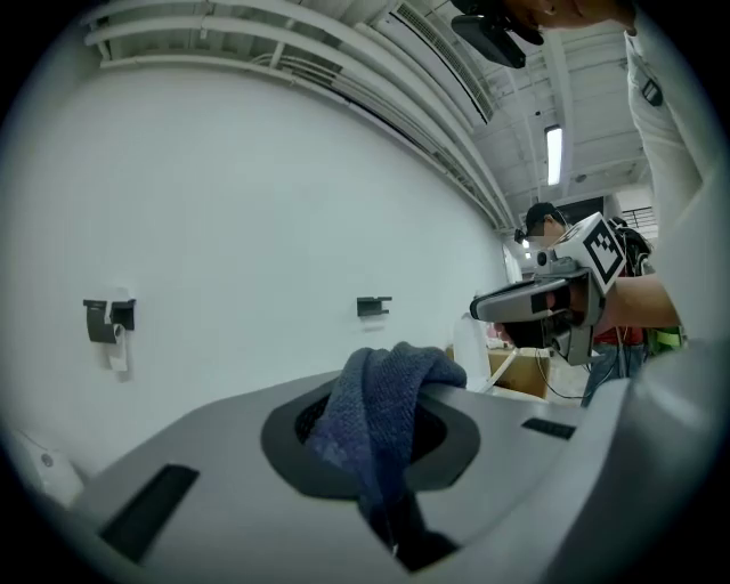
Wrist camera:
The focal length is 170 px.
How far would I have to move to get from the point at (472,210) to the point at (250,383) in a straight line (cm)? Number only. 341.2
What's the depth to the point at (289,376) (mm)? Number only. 635
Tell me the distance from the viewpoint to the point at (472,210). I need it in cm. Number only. 247.6
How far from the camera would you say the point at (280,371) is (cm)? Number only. 61.9
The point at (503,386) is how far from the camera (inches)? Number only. 35.8
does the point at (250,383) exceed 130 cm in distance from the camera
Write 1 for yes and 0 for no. 0
